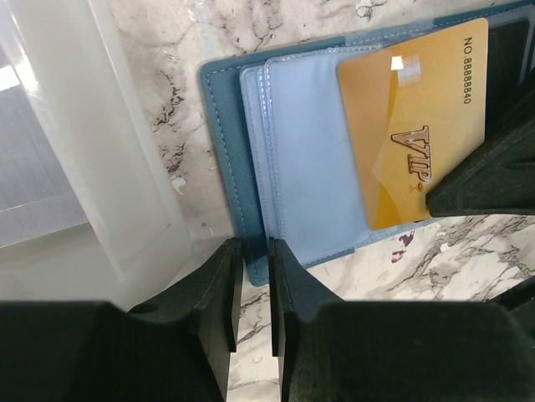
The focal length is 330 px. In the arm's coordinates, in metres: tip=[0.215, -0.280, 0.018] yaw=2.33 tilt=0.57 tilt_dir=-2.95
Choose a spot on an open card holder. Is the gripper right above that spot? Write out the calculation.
Open card holder: pixel (230, 126)
Where the gripper would land: (252, 241)
Gap right in the picture: about -0.008 m
Gap up in the picture: about 0.054 m
Picture right, in the arm's axes = (cos(yaw), sin(yaw)) = (cos(2.33), sin(2.33)) = (-0.688, 0.725)
Picture up, in the arm's axes = (-sin(yaw), cos(yaw)) = (-0.725, -0.688)
Move = gap right * picture right + gap up * picture up = -0.008 * (-0.688, 0.725) + 0.054 * (-0.725, -0.688) = (-0.034, -0.043) m
Target = tip + move = (0.215, -0.280) + (-0.034, -0.043) = (0.181, -0.323) m
Distance to move = sqrt((-0.034)^2 + (-0.043)^2) = 0.055 m
Lined up (within 0.02 m)? 0.055 >= 0.02, so no
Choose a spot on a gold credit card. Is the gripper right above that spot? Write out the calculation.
Gold credit card: pixel (418, 110)
Where the gripper would land: (252, 241)
Gap right in the picture: about 0.067 m
Gap up in the picture: about 0.059 m
Picture right, in the arm's axes = (cos(yaw), sin(yaw)) = (cos(2.33), sin(2.33)) = (-0.688, 0.725)
Picture up, in the arm's axes = (-sin(yaw), cos(yaw)) = (-0.725, -0.688)
Move = gap right * picture right + gap up * picture up = 0.067 * (-0.688, 0.725) + 0.059 * (-0.725, -0.688) = (-0.089, 0.008) m
Target = tip + move = (0.215, -0.280) + (-0.089, 0.008) = (0.126, -0.272) m
Distance to move = sqrt((-0.089)^2 + 0.008^2) = 0.089 m
Lined up (within 0.02 m)? 0.089 >= 0.02, so no
